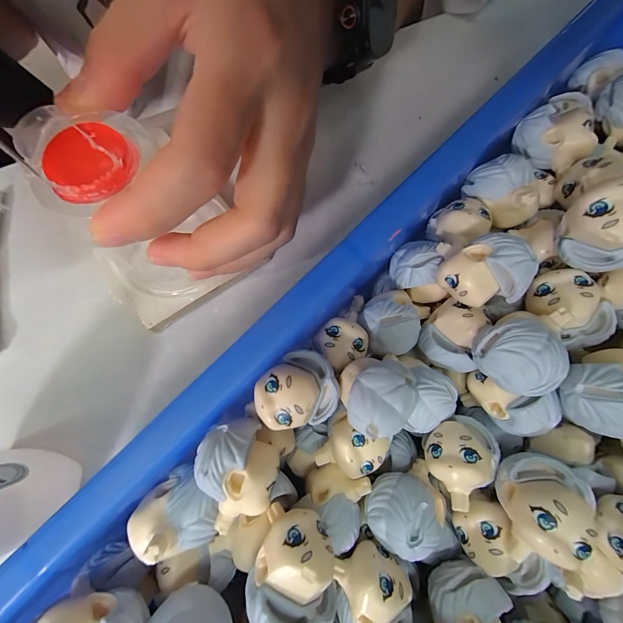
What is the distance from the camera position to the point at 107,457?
13.9cm

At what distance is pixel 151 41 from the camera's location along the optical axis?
3.69 inches

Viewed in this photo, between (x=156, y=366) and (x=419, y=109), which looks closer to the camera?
(x=156, y=366)

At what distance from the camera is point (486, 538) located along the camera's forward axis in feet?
0.304

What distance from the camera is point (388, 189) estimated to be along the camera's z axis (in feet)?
0.540

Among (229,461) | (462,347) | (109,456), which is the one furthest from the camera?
(109,456)

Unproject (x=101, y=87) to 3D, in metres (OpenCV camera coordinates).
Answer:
(-0.068, -0.072, 0.095)

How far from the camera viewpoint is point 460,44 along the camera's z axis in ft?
0.625

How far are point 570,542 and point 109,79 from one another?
18.9 centimetres

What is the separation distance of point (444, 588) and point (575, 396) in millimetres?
72

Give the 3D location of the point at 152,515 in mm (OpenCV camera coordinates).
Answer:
(-46, 59, 86)

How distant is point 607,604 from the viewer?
0.092 meters

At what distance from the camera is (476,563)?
9.5 cm

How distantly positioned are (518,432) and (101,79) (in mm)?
179

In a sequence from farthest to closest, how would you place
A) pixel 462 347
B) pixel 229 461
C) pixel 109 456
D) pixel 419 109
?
pixel 419 109
pixel 109 456
pixel 462 347
pixel 229 461

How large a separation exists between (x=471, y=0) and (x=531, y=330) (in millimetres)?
223

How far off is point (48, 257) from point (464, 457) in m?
0.209

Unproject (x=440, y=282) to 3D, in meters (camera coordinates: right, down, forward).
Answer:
(0.045, -0.010, 0.104)

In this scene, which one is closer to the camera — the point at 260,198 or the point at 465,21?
the point at 260,198

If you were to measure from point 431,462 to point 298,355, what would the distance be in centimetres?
5.7

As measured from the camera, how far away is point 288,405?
86mm

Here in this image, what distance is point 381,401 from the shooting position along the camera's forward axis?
0.277ft

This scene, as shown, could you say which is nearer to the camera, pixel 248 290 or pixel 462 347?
pixel 462 347
